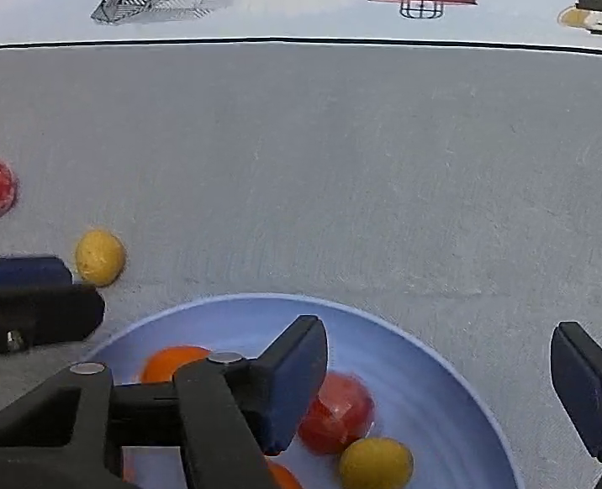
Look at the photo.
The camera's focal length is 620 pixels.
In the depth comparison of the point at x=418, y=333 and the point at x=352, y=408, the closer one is the point at x=352, y=408.
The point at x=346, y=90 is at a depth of 38.7 cm.
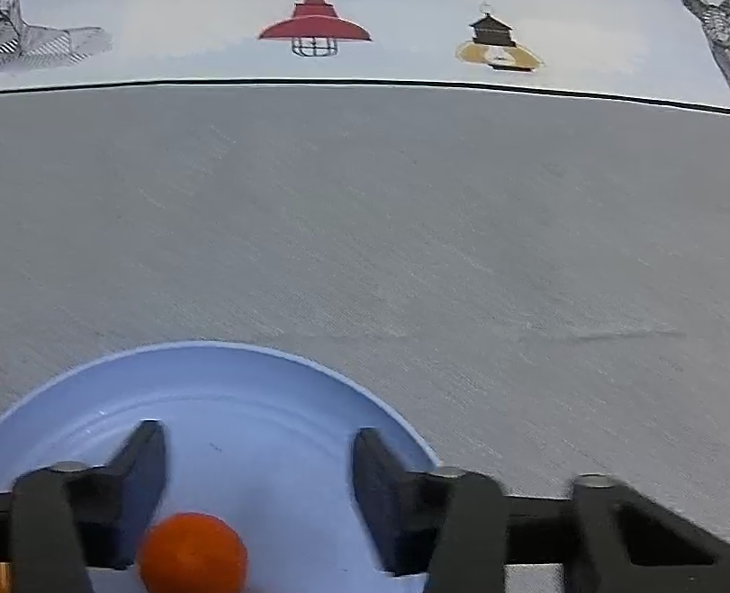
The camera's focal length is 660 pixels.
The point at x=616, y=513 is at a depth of 8.7 cm.
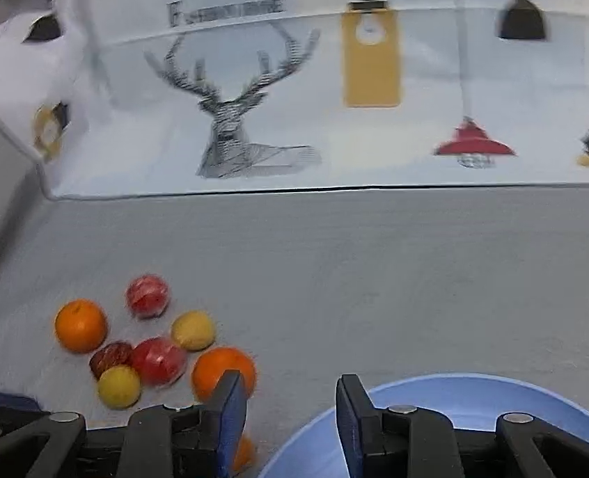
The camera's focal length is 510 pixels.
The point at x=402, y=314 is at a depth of 33.1 cm.
